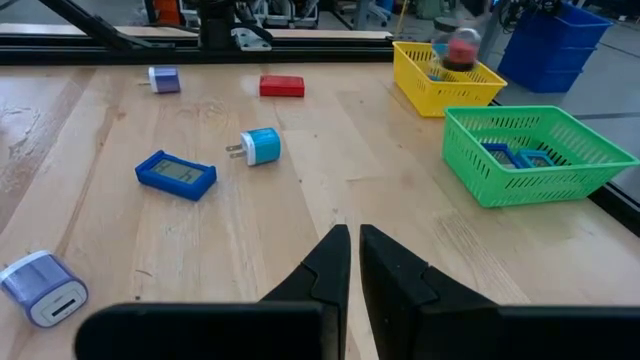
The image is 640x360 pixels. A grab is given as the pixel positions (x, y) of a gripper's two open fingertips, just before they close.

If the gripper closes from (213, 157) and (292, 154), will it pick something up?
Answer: Yes

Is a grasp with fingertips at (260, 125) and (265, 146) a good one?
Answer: No

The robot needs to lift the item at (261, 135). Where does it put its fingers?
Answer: [[222, 159], [283, 149]]

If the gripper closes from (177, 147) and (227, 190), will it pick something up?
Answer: No

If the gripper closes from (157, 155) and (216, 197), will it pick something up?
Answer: Yes

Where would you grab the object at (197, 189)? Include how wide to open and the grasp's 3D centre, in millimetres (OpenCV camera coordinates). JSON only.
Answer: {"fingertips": [[131, 174], [226, 179]], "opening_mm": 87, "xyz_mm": [-132, -5, 302]}

